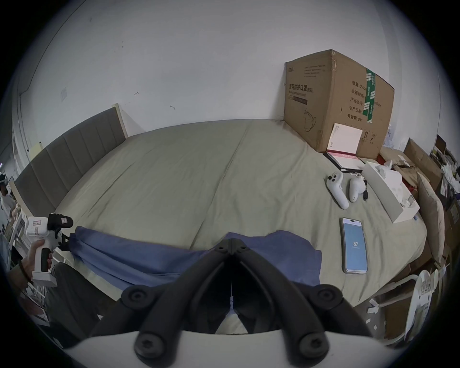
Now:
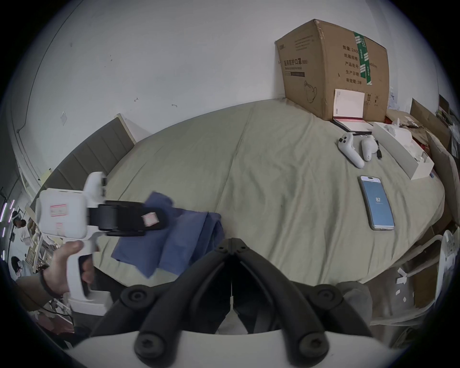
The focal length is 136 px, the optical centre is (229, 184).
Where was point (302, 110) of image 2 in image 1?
[297, 137]
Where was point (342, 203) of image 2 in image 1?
[319, 245]
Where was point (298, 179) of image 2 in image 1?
[280, 215]
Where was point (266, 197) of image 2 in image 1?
[246, 229]
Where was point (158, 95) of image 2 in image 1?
[158, 94]
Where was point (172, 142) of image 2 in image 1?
[163, 147]
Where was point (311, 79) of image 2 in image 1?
[313, 108]
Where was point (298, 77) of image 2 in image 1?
[300, 104]
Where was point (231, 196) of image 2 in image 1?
[212, 222]
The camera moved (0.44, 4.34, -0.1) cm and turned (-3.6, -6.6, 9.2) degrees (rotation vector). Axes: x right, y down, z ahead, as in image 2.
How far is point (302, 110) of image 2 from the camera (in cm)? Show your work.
Match in image 1: (297, 137)
Lens distortion: too large to triangulate
Depth by eye ≈ 61.7 cm
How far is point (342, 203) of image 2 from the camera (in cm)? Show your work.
Match in image 1: (319, 245)
Lens distortion: too large to triangulate
Depth by eye ≈ 21.5 cm
